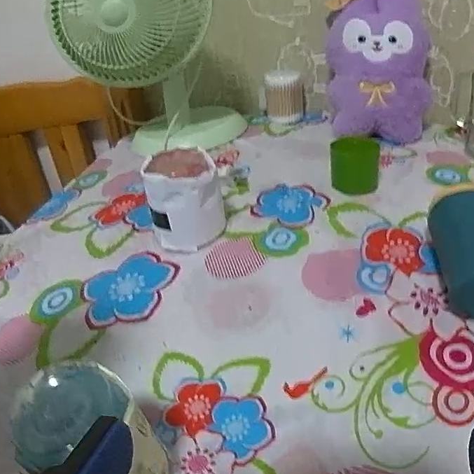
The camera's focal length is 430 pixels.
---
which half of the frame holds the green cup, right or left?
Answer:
right
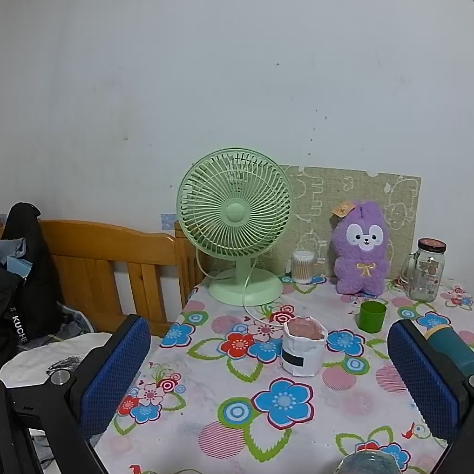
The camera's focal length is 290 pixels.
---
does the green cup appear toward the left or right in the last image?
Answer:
right
